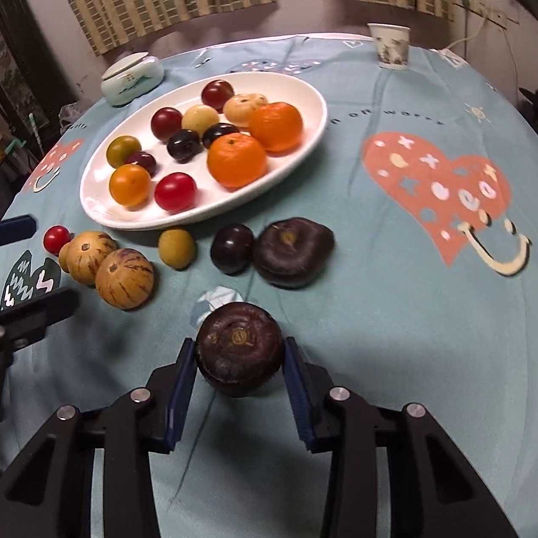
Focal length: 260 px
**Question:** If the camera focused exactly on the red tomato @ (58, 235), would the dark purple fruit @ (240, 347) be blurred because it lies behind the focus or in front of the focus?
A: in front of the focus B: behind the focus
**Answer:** A

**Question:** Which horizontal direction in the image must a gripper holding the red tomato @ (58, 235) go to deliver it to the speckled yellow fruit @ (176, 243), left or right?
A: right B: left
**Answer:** A

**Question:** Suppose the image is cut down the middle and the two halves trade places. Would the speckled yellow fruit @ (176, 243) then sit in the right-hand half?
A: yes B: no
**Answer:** A

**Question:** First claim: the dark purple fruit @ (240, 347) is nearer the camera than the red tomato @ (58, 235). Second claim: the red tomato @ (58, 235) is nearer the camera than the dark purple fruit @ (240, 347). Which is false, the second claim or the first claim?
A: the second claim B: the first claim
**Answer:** A

